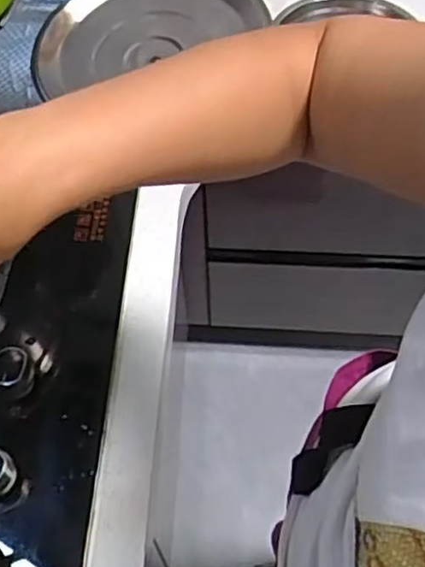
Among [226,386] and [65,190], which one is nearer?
[65,190]

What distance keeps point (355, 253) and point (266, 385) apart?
547 mm

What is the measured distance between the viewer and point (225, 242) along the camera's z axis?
1388 millimetres

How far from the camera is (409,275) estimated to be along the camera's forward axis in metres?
1.38

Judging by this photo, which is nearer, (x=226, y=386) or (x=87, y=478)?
(x=87, y=478)

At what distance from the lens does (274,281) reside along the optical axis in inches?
57.91

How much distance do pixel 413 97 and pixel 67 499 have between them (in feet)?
1.72

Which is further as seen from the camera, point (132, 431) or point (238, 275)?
point (238, 275)

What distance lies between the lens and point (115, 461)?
28.42 inches

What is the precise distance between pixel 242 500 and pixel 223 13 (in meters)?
1.12

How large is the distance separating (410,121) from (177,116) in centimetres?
13.5

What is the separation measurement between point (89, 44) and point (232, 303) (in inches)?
27.95

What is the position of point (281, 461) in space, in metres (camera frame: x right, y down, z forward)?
(0.167, 0.429, 1.709)

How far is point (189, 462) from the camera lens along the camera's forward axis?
5.504ft

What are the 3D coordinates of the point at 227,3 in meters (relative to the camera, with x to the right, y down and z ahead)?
(0.026, -0.465, 1.065)

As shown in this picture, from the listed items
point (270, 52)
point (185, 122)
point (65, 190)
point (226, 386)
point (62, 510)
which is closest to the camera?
point (65, 190)

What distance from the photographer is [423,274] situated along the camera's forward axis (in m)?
1.36

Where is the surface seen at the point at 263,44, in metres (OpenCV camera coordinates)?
(0.034, -0.157, 0.424)

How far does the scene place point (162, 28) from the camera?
109.5 centimetres

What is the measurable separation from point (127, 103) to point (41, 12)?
3.285 feet

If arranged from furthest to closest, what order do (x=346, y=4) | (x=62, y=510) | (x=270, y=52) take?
(x=346, y=4) → (x=62, y=510) → (x=270, y=52)

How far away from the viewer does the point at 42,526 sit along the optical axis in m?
0.68

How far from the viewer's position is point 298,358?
1800mm
